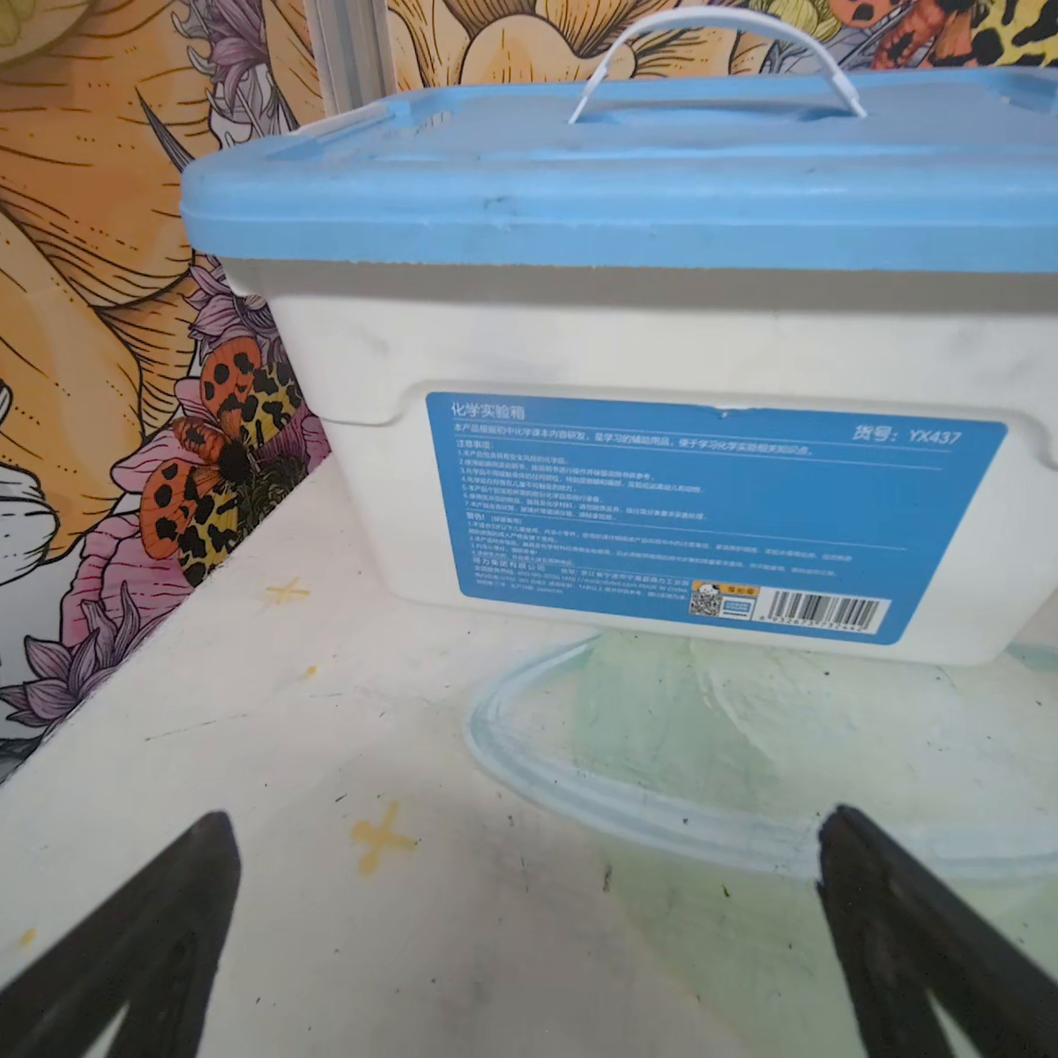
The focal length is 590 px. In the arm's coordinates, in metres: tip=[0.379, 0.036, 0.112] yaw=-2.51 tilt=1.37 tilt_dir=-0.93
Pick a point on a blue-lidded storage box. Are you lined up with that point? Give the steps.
Blue-lidded storage box: at (715, 438)
Spot straight below the gripper: (554, 1041)
Error right in the picture ≈ 0.057 m
Error up in the picture ≈ 0.115 m
Picture right, in the arm's axes = (cos(yaw), sin(yaw)) = (cos(-2.51), sin(-2.51)) = (-0.807, -0.590)
Picture up, in the arm's axes = (-sin(yaw), cos(yaw)) = (0.590, -0.807)
Move = error right × picture right + error up × picture up = 0.057 × (-0.807, -0.590) + 0.115 × (0.590, -0.807) = (0.022, -0.126) m
Target = tip + move = (0.379, 0.036) + (0.022, -0.126) = (0.401, -0.090) m
Distance to move = √(0.022² + (-0.126)²) = 0.128 m
Lined up (within 0.02 m)? 0.128 ≥ 0.02, so no
